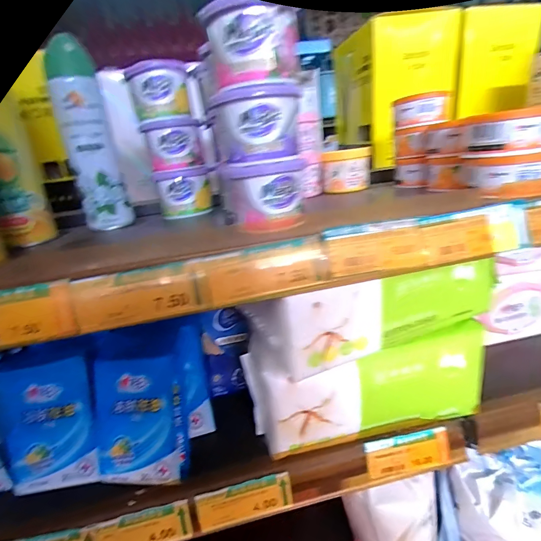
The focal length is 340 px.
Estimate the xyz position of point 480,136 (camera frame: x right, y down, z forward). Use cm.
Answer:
(18.8, -12.0, 30.1)

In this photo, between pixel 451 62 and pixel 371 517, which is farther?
pixel 451 62

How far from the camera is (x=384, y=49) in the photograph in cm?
53.1

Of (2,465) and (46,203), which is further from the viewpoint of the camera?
(46,203)

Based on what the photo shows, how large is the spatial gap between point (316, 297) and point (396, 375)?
5.00 inches

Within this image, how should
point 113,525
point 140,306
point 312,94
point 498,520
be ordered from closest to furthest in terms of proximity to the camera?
point 140,306, point 113,525, point 498,520, point 312,94

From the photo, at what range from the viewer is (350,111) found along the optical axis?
0.699 metres

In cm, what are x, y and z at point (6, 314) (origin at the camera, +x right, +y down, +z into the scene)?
(-18.2, 3.0, 23.2)

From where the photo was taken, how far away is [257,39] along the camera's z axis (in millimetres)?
237

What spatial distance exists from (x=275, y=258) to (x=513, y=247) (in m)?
0.194

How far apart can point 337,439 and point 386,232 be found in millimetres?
206

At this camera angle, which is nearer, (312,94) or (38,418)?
(38,418)

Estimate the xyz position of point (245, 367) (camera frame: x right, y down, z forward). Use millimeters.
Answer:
(-25, 95, 331)

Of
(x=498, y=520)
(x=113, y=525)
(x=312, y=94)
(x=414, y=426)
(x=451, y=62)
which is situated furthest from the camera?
(x=312, y=94)

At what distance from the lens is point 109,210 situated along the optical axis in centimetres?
38.5

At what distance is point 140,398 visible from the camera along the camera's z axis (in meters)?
0.329

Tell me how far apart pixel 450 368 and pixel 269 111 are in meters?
0.282

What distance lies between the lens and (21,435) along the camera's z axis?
32.3cm

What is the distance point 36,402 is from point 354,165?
43.6 centimetres

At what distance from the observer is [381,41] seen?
526 millimetres

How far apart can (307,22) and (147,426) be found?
9.372ft

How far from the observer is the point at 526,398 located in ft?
1.206

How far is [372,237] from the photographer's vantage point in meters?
0.262
